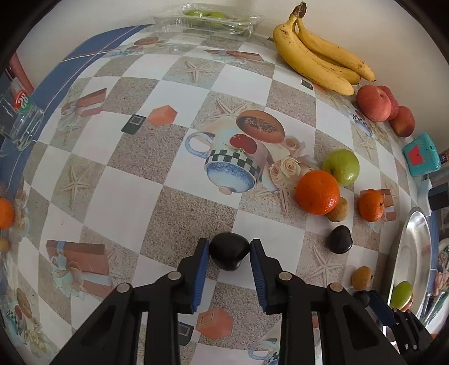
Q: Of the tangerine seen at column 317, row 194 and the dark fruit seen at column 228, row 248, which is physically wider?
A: The tangerine.
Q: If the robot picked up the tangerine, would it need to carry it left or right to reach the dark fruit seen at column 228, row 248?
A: Left.
